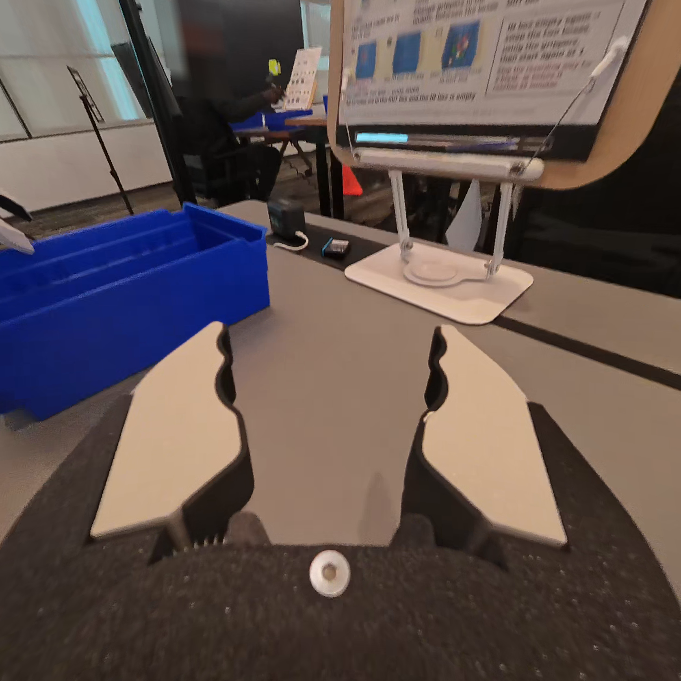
i need the depth for the spot at <17, 174>
[1] 688.5 cm
[2] 362.3 cm
2

Identify whichever of the spot at <26, 344> and the instruction board at <491, 49> lies farther from the camera.
[1] the spot at <26, 344>
[2] the instruction board at <491, 49>
2

Estimate the camera's range to the white stand at <441, 284>.
[1] 44.3 cm
[2] 64.6 cm
[3] 94.1 cm
1

